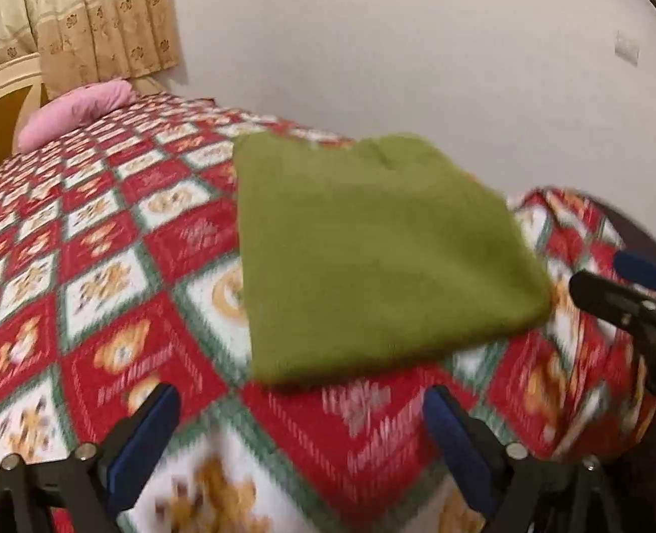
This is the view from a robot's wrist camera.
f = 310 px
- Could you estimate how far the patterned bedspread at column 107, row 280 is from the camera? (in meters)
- About 0.197 meters from the camera.
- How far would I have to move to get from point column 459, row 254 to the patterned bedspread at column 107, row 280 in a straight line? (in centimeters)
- About 25.3 centimeters.
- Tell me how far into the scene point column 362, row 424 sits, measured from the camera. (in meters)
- Somewhere near 0.132 meters.
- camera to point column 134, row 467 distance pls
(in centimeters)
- The camera is 6.1 centimeters from point column 134, row 467.
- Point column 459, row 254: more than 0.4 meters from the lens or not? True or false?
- False
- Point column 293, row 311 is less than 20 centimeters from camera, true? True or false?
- True
